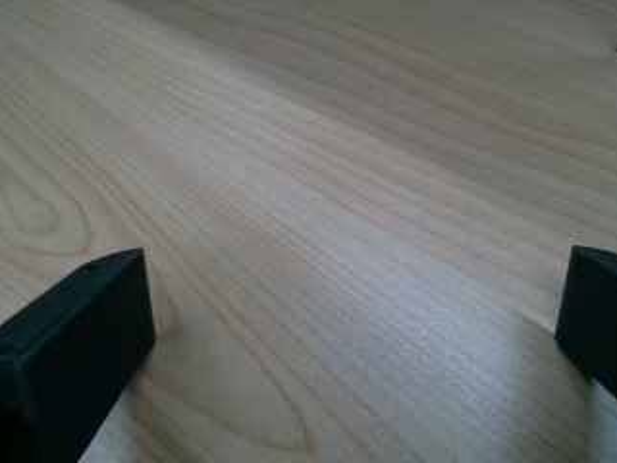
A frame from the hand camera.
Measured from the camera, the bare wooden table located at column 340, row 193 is 0.174 meters away.
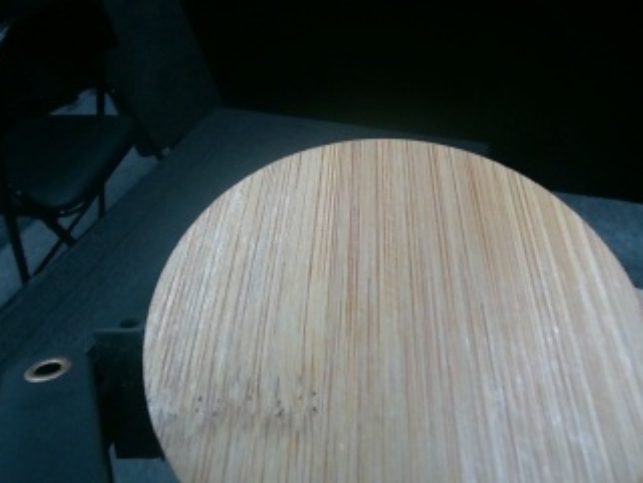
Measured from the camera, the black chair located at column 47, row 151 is 1.132 meters away.
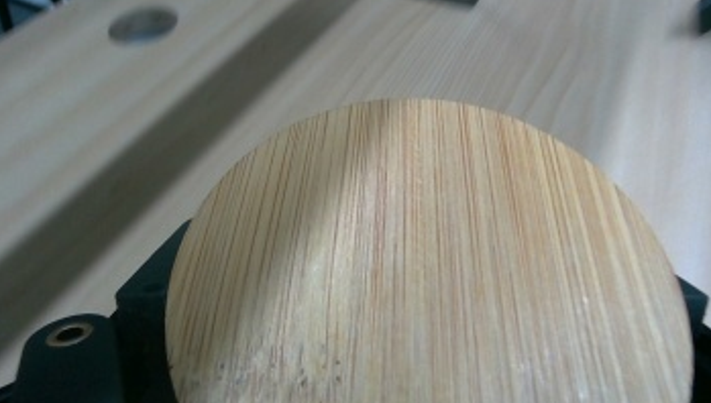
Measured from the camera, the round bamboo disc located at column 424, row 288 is 0.066 meters away.
